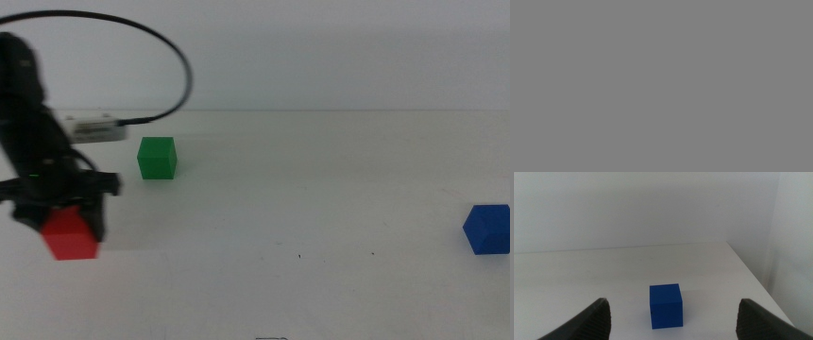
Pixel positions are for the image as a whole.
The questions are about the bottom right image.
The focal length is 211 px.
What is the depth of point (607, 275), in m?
0.505
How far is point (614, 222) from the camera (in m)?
0.631
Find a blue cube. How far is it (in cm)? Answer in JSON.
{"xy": [666, 305], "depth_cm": 31.4}
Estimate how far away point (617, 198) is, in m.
0.600
